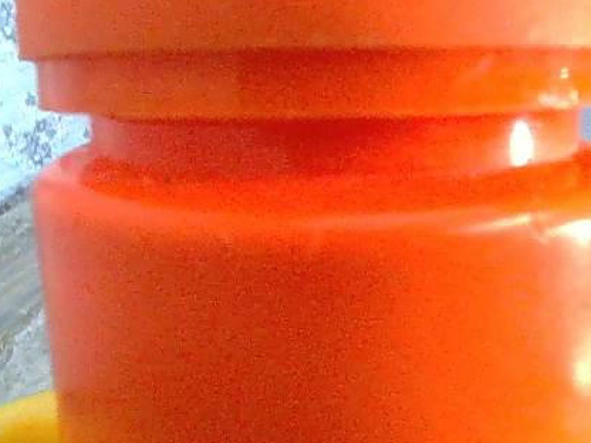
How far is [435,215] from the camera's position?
0.143 feet

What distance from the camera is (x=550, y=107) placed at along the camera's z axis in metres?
0.047

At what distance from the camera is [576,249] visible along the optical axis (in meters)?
0.045

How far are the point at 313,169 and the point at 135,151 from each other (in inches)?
0.69

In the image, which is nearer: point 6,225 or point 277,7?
point 277,7

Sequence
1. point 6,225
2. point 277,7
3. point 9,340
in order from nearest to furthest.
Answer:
point 277,7 → point 9,340 → point 6,225

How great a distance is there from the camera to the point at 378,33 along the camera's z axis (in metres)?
0.041

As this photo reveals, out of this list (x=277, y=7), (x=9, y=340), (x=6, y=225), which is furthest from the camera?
(x=6, y=225)

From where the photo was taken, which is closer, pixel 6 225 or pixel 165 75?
pixel 165 75

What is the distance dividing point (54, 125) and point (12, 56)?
0.089m

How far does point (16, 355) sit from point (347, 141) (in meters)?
0.430

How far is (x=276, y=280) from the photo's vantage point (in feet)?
0.146

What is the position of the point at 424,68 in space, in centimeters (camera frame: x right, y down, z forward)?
(1.0, -1.2, 4.3)

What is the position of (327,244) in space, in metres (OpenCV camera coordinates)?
(0.003, 0.002, 0.043)

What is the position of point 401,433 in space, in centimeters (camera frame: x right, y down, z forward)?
(0.9, 1.8, 4.7)

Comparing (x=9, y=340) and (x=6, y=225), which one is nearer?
(x=9, y=340)

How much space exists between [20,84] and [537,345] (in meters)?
0.549

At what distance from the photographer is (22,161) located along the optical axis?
54.3cm

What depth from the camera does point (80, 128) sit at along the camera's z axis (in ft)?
1.948

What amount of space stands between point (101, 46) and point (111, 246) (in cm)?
1.7

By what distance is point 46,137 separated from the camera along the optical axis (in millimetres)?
558

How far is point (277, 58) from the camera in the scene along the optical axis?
0.143ft
